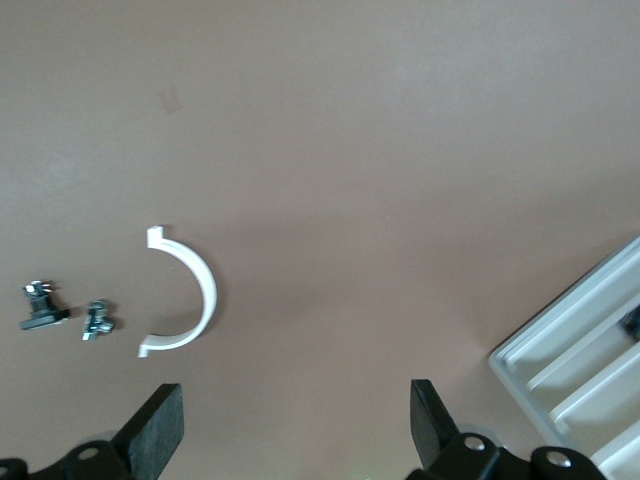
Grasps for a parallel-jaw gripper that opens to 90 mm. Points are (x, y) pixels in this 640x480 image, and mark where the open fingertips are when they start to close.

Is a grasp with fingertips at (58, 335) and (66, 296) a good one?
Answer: Yes

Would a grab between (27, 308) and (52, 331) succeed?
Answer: Yes

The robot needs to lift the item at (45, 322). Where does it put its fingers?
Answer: [[22, 277], [56, 329]]

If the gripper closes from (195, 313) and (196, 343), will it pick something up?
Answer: Yes

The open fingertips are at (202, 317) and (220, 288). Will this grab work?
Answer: No

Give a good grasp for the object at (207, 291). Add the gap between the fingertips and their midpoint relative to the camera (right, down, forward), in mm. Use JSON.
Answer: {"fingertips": [[200, 300], [221, 303]], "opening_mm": 31, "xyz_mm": [-158, 81, 548]}

